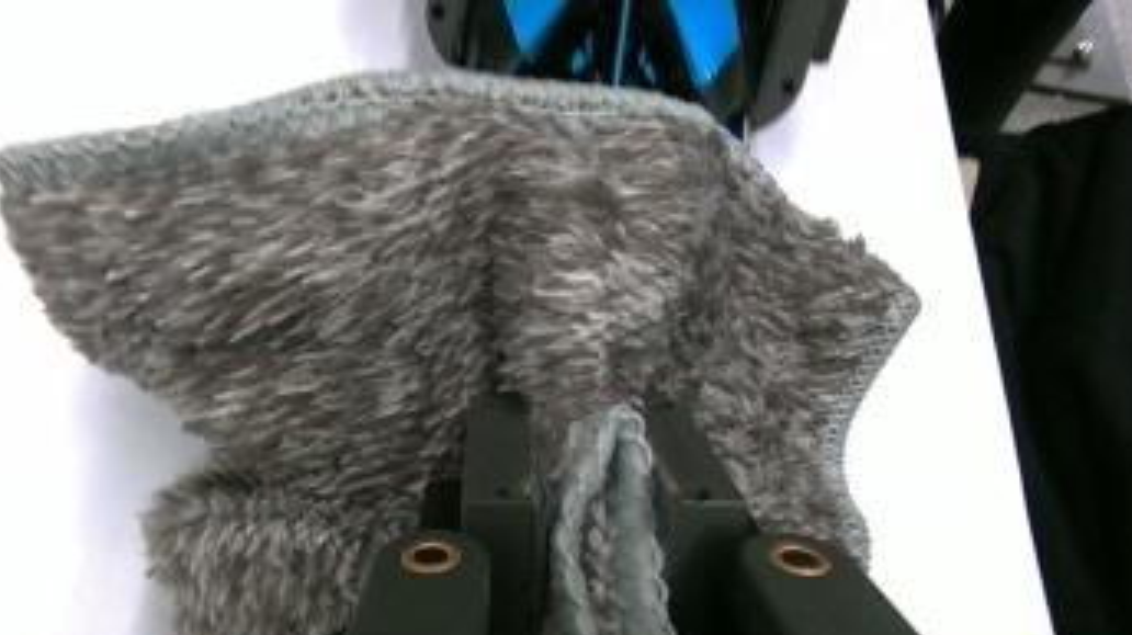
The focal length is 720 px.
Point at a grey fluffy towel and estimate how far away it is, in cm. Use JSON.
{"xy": [370, 248], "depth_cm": 9.1}
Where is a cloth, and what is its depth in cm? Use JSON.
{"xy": [1090, 185], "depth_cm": 28.3}
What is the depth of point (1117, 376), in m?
0.226
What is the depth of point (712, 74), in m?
0.154
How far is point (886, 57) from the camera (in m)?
0.199
